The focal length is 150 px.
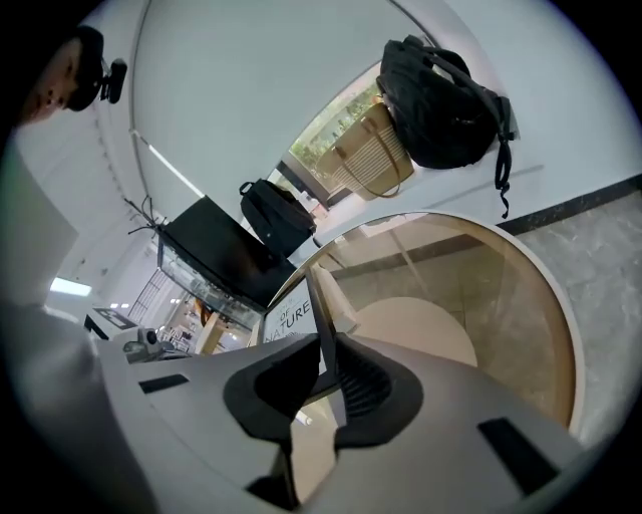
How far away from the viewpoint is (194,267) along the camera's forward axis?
70.3 cm

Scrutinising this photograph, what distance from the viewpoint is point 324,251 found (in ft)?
1.488

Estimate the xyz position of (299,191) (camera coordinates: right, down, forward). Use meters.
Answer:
(-0.151, -0.426, 0.902)

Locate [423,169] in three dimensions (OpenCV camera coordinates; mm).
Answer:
(363, -325, 443)

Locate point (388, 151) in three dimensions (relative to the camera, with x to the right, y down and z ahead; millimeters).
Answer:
(199, -328, 384)

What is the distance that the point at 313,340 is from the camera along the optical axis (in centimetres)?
9.5

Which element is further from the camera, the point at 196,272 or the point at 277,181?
the point at 277,181

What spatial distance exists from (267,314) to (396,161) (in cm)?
61.1

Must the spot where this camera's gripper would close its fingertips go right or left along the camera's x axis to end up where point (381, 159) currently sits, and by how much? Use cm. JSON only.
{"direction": "right", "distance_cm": 21.1}

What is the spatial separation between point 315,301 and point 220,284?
2.766ft

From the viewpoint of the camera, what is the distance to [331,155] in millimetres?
507

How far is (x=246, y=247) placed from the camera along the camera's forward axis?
37.51 inches

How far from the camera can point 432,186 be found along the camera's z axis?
1.353 feet

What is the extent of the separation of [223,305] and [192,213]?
25.72 inches

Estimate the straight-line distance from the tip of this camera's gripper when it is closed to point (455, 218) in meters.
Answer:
0.249

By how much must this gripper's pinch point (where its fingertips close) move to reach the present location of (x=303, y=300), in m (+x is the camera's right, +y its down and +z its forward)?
(-0.021, 0.007, 0.104)

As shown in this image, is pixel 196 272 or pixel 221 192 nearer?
pixel 196 272

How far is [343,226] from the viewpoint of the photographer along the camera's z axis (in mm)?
678

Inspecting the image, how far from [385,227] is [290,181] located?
0.754m

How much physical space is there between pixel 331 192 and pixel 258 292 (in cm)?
82.7

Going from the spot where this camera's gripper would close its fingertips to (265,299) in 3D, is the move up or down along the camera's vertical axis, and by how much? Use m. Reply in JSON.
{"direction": "down", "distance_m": 0.215}

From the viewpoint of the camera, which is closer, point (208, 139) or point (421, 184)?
point (421, 184)

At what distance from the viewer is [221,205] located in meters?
1.186

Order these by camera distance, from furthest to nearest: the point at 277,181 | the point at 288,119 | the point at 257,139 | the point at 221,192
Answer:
the point at 221,192 > the point at 277,181 > the point at 257,139 > the point at 288,119

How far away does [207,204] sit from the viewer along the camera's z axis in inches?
32.18

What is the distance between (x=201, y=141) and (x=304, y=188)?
2.745 ft

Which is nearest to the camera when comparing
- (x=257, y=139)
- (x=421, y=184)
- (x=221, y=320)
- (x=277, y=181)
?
(x=421, y=184)
